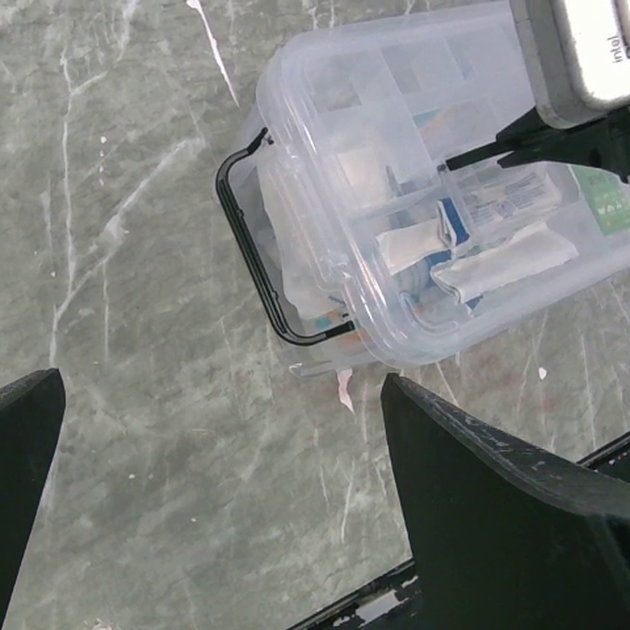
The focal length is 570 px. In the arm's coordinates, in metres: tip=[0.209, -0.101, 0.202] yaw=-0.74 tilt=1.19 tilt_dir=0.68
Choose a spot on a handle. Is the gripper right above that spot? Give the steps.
Handle: at (271, 298)
Going straight down, the gripper lands at: (118, 434)
Gap right in the image ≈ 0.064 m
Gap up in the image ≈ 0.068 m
Image right, in the arm's axes = (cos(yaw), sin(yaw)) = (cos(-0.74), sin(-0.74)) = (0.738, -0.674)
Image up, in the arm's axes = (-sin(yaw), cos(yaw)) = (0.674, 0.738)
Move = gap right · image right + gap up · image up = 0.064 · (0.738, -0.674) + 0.068 · (0.674, 0.738) = (0.093, 0.007) m
Target = tip + move = (0.209, -0.101) + (0.093, 0.007) = (0.302, -0.094) m
Length of the move = √(0.093² + 0.007²) = 0.093 m
Lined up (within 0.02 m)? 0.093 ≥ 0.02, so no
